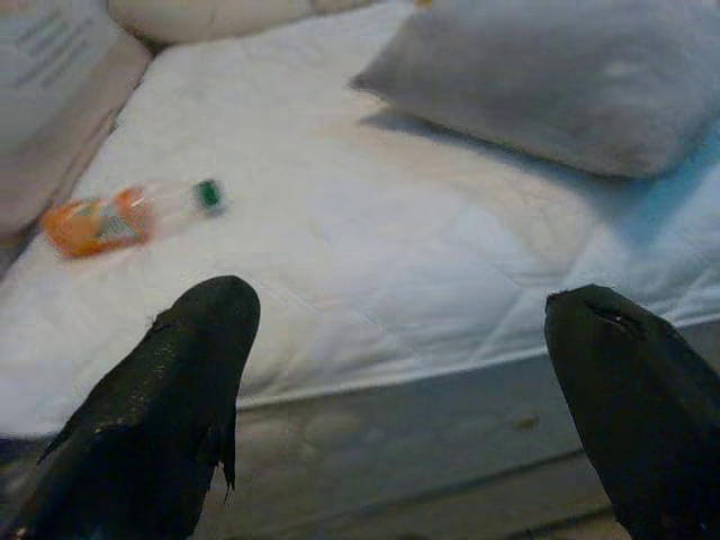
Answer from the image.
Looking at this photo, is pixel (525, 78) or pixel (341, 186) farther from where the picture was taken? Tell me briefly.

Pixel (341, 186), by depth.

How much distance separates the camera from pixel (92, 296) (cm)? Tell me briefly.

Approximately 47.9 centimeters.

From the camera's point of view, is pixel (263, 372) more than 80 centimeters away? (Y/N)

N

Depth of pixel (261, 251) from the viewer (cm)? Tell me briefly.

48.0 centimeters or so.

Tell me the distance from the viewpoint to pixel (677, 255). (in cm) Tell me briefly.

43.3 centimeters.

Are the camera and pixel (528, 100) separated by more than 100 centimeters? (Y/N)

N

